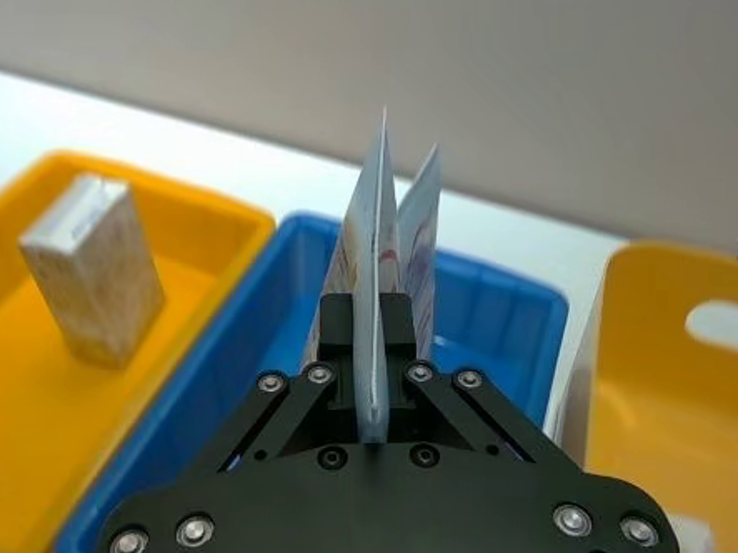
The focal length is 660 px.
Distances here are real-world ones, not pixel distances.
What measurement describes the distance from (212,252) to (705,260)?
0.29 m

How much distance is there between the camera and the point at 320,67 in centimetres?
49.3

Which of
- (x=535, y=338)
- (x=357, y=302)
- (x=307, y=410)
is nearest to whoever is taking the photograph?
(x=307, y=410)

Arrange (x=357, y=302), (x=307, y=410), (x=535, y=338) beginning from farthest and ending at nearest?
(x=535, y=338) > (x=357, y=302) > (x=307, y=410)

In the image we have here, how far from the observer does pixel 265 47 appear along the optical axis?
496 mm

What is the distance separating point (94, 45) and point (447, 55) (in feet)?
1.03

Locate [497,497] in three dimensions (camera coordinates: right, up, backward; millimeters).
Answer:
(22, -37, -114)

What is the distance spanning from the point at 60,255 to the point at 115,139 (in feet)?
0.90

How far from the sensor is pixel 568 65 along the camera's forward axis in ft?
1.40

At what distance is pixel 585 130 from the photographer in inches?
18.11

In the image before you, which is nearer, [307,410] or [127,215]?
[307,410]

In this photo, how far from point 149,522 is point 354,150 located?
18.10 inches

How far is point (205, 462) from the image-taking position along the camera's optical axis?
0.430 feet

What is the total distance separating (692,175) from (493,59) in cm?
16.0

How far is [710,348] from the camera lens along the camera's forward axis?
0.38m

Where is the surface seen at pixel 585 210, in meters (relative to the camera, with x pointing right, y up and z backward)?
(0.166, 0.051, -0.509)

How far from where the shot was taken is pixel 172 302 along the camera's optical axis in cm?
42.4

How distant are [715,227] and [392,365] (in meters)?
0.41

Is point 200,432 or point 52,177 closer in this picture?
point 200,432

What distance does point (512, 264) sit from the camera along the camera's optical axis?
1.600 feet

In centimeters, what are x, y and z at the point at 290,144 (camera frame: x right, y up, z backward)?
(-6.8, 11.6, -56.3)

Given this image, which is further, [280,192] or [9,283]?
[280,192]

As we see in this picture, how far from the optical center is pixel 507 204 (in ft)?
1.74
